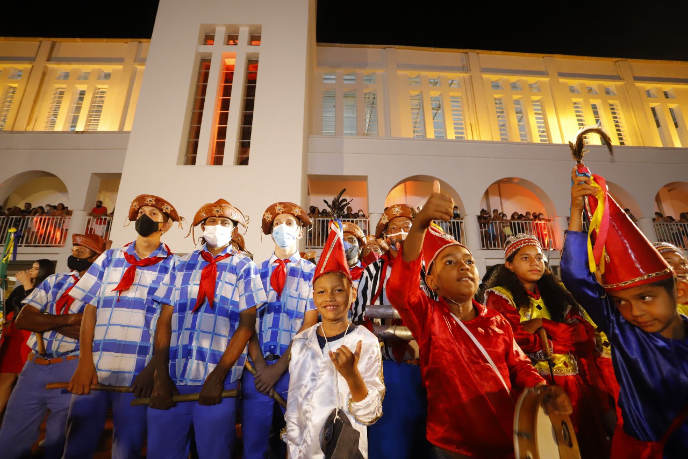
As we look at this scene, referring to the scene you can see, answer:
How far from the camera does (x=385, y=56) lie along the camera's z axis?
14.2 meters

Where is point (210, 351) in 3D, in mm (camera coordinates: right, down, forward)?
(-980, 897, 2408)

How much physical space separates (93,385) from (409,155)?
10948 mm

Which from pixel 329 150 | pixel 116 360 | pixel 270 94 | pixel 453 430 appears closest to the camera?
pixel 453 430

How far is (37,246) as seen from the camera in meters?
10.3

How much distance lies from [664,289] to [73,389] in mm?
3578

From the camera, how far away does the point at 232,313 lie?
8.42 ft

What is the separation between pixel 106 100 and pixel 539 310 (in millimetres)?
16374

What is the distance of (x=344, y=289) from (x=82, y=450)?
2289 millimetres

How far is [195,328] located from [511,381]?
2139 mm

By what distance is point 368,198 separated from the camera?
1113 cm

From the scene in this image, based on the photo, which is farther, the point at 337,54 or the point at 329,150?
the point at 337,54

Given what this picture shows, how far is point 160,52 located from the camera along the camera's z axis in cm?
991

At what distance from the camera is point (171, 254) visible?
2922 millimetres

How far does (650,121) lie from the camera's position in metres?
13.7

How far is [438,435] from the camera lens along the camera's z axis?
1649 mm

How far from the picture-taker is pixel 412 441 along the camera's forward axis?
6.88 ft

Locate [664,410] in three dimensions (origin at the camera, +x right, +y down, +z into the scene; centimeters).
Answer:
(141, 80, 145)

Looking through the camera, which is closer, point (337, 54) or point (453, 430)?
point (453, 430)

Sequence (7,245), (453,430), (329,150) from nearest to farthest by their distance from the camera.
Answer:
(453,430) → (7,245) → (329,150)

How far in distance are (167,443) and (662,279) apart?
290 cm

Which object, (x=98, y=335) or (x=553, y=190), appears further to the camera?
(x=553, y=190)

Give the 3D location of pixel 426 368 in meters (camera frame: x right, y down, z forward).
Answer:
(0.45, 0.76, 1.80)
